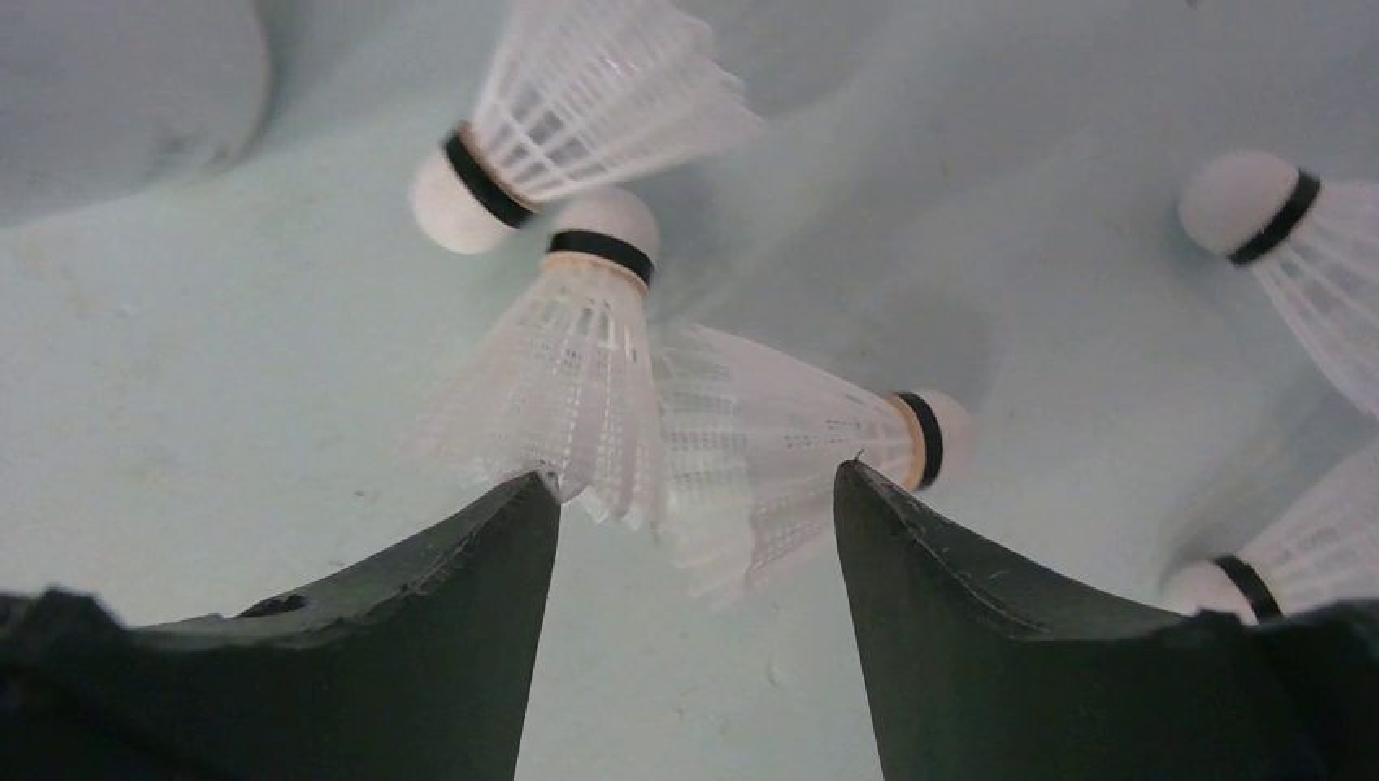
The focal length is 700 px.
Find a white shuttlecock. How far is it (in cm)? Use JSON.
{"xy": [610, 101], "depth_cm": 14.5}
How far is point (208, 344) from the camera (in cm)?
17.6
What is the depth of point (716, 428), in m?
0.16
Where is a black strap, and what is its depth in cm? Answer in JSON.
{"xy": [1270, 236], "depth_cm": 17.8}
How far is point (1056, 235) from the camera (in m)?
0.20
